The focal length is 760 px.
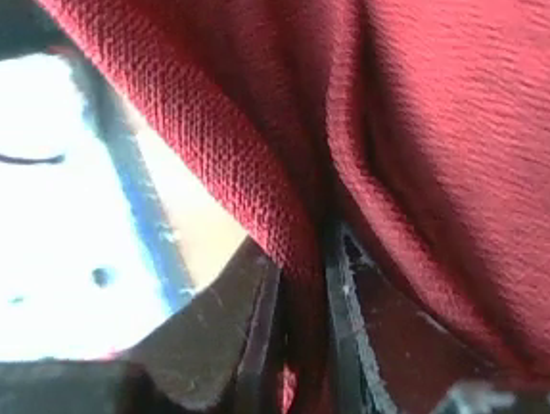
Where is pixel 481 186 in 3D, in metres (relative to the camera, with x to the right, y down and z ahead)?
(0.028, -0.003, 0.100)

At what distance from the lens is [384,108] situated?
4.64 inches

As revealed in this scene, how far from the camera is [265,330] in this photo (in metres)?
0.093

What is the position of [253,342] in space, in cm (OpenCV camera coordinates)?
(-0.2, 1.5, 8.8)

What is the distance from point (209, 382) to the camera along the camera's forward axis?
0.074 meters

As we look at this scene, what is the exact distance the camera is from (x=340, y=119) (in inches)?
4.77

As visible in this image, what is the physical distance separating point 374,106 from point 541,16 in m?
0.038

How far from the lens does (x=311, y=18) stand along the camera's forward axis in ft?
0.420

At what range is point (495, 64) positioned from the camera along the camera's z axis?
0.093 metres

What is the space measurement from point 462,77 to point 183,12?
0.167 feet

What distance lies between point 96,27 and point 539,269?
0.238ft

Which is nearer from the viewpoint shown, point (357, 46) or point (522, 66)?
point (522, 66)

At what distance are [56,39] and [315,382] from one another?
429mm

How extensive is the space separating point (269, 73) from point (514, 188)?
2.03 inches

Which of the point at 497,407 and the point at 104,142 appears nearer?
the point at 497,407

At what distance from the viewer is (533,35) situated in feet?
0.286

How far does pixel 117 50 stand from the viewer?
0.115 meters

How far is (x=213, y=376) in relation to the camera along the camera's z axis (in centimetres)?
7.6

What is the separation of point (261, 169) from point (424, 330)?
1.52 inches

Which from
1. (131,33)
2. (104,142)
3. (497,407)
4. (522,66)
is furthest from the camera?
(104,142)

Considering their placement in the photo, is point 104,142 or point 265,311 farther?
point 104,142

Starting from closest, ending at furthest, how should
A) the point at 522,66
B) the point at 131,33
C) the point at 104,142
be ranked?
the point at 522,66, the point at 131,33, the point at 104,142

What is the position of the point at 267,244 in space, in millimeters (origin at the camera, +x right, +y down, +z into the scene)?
(-1, 6, 121)
